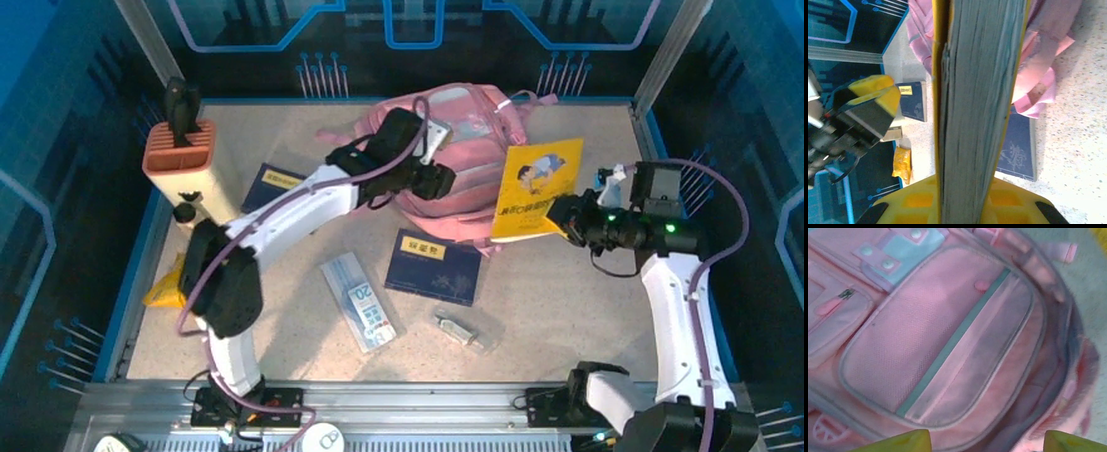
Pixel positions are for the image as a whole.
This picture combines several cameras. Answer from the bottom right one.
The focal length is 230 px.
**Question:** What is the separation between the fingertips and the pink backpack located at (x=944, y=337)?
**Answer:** 153 mm

